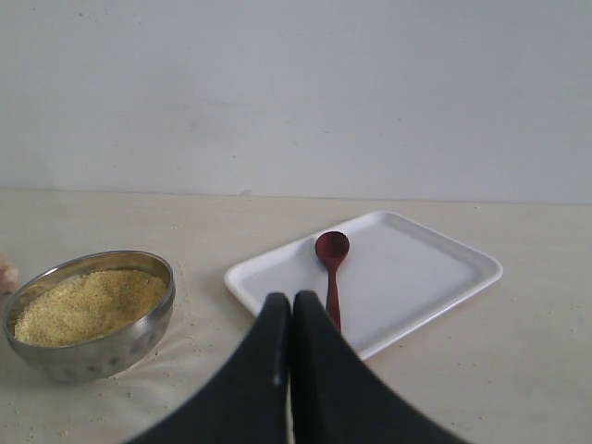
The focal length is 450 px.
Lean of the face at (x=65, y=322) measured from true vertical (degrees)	76
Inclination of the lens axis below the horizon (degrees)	28
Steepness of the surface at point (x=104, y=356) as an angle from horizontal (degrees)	75
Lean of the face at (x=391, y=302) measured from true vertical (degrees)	89
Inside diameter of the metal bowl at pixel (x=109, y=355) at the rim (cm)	13.3
